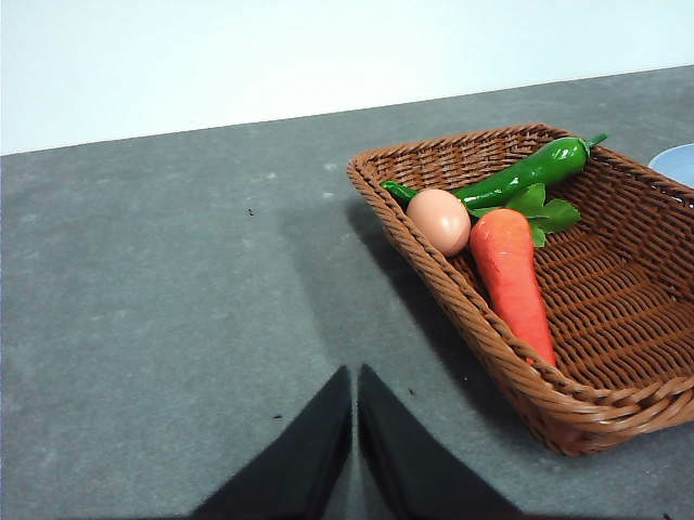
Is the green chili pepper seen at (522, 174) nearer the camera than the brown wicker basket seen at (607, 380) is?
no
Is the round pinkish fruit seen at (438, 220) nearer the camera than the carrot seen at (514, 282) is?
no
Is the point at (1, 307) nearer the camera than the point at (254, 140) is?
yes
